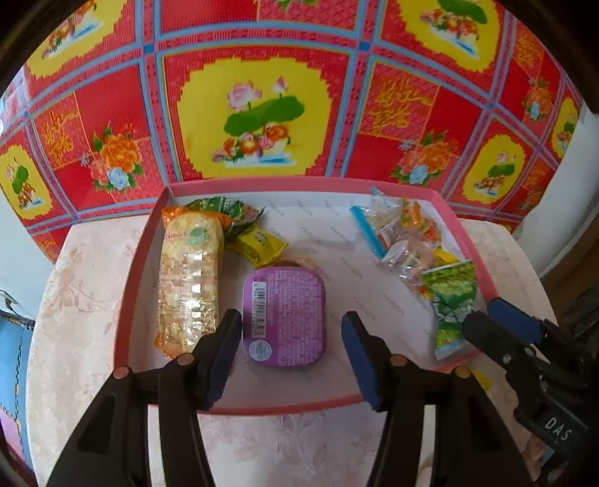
(1) Measured from the camera, is the spot at [443, 299] farther than the spot at [137, 195]? Return a boolean.
Solution: False
(2) Estimate how far from the lens the spot at [231, 437] is. [cm]
Solution: 9.9 cm
(3) What is the Euclidean distance between the spot at [443, 299] and the spot at [231, 437] (cm)?
Solution: 17.0 cm
(4) What's the range from the camera to the spot at [370, 423] (cm)?
Solution: 10.8 cm
(5) camera to the spot at [413, 178] distance pls
[cm]
Solution: 20.4 cm
(6) Tell me if the spot at [376, 337] is farther away than the spot at [459, 274]. Return a boolean.
Solution: False
(7) Please determine how far apart the spot at [137, 195] and the spot at [459, 274] are. [cm]
Solution: 29.1 cm
